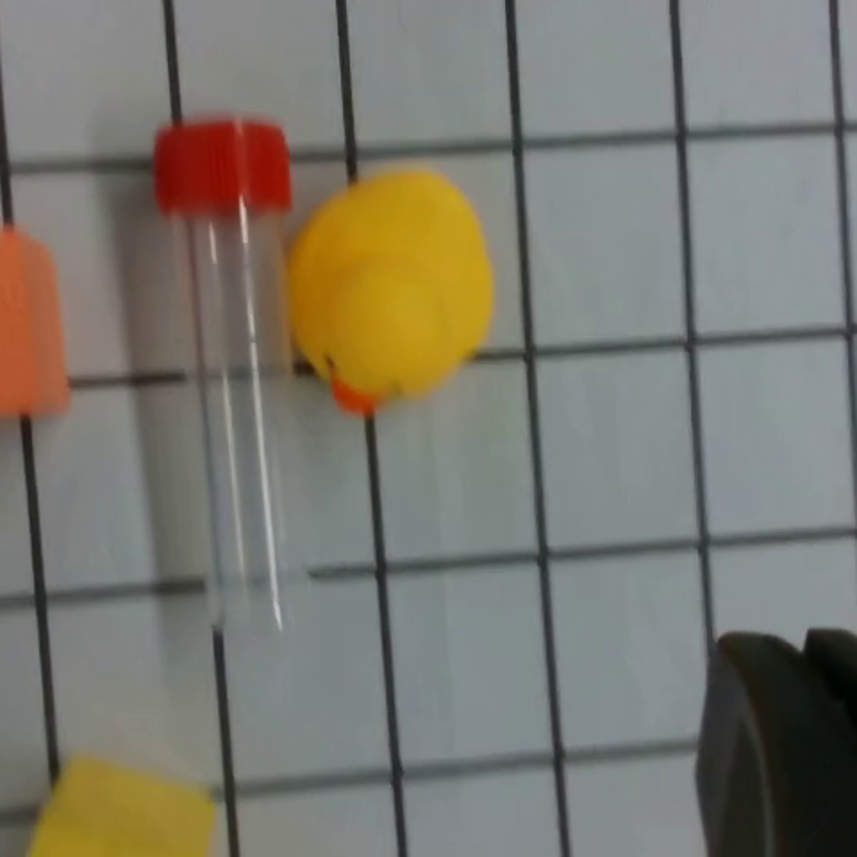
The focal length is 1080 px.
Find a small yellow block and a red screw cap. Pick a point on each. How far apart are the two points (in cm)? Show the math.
Small yellow block: pixel (116, 811), depth ≈ 24.9 cm
Red screw cap: pixel (224, 166), depth ≈ 24.5 cm
Difference in the image plane ≈ 14.8 cm
Depth difference = 24.9 - 24.5 = 0.4 cm
Straight-line distance = √(difference in the image plane² + depth difference²) = √(14.8² + 0.4²) = 14.8 cm
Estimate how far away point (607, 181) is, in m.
0.28
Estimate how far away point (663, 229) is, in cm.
28.0
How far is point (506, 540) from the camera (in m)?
0.28
